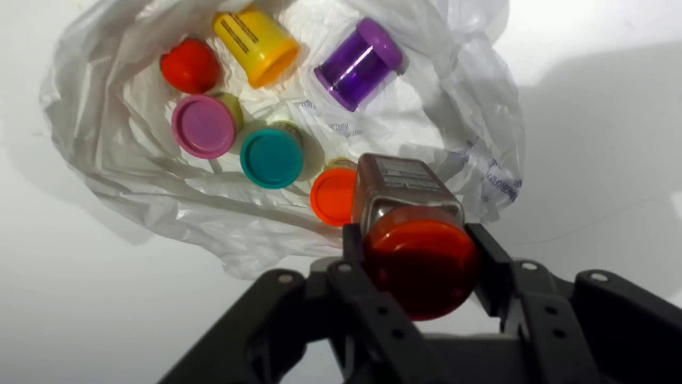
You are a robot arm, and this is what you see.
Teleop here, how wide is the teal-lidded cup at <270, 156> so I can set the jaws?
5.1 centimetres
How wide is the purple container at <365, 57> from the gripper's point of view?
4.1 centimetres
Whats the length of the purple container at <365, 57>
5.9 centimetres
